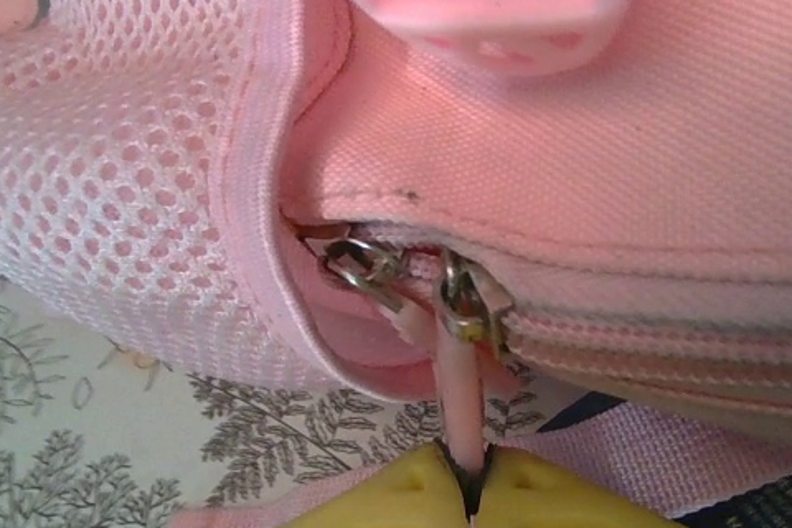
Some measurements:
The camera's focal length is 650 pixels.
Question: Looking from the bag at (x=715, y=221) in the image, is the pink webbing strap at (x=675, y=466) up or down?
Answer: down

Question: is the robot's hand on the left or right of the pink webbing strap at (x=675, y=466) in this shot?
Answer: left

Question: In the frame, are the gripper jaws left or right of the bag at (x=715, y=221)?
Answer: left

Question: Does sliding the bag at (x=715, y=221) across to the pink webbing strap at (x=675, y=466) bring it closer to the camera or take it farther from the camera?
Answer: farther

